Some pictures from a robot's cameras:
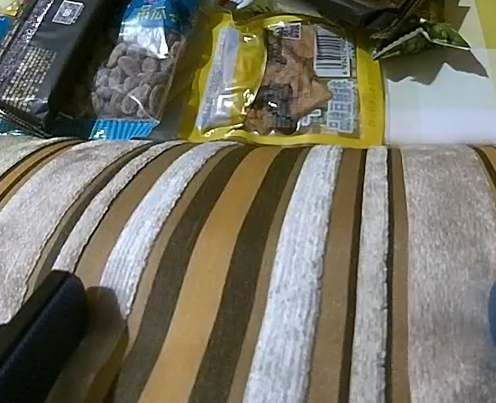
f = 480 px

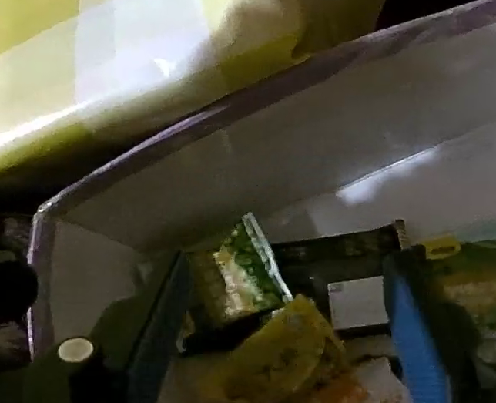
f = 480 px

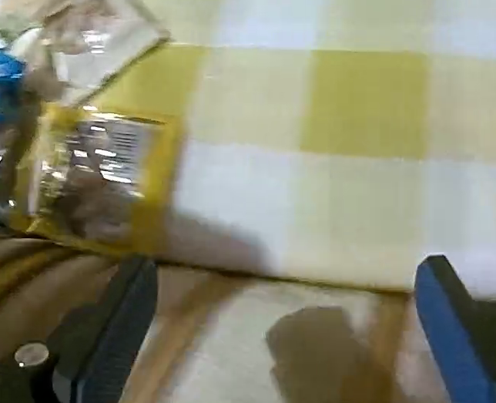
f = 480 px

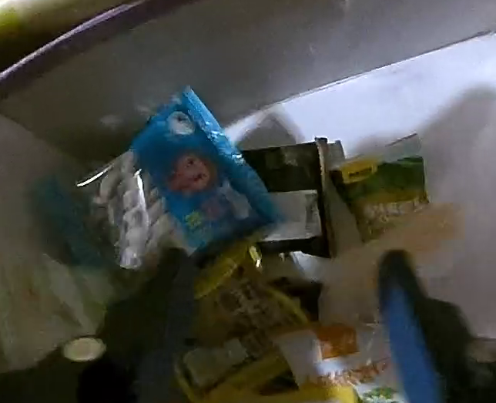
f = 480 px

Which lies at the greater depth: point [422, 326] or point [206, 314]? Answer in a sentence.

Comparing point [206, 314] and point [422, 326], the more distant object is point [206, 314].

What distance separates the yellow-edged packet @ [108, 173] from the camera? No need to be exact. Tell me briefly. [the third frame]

The yellow-edged packet @ [108, 173] sits 21 centimeters from the camera.

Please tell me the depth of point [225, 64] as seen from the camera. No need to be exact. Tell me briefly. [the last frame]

Point [225, 64] is at a depth of 23 centimeters.

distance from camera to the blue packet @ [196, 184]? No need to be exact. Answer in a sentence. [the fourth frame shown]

The range from the camera to the blue packet @ [196, 184] is 22 centimeters.

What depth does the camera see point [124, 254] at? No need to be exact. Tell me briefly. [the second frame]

The depth of point [124, 254] is 25 centimeters.

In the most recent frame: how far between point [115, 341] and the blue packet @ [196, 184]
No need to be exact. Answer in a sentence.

Going straight from point [115, 341] to the blue packet @ [196, 184] covers 14 centimeters.

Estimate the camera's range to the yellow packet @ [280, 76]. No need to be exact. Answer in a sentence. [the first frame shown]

The distance between the lens and the yellow packet @ [280, 76] is 20 centimeters.

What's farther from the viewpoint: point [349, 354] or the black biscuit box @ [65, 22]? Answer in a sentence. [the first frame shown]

From the camera's viewpoint, the farther of point [349, 354] and the black biscuit box @ [65, 22] is the black biscuit box @ [65, 22].

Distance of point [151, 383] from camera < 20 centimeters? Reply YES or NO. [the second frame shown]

YES

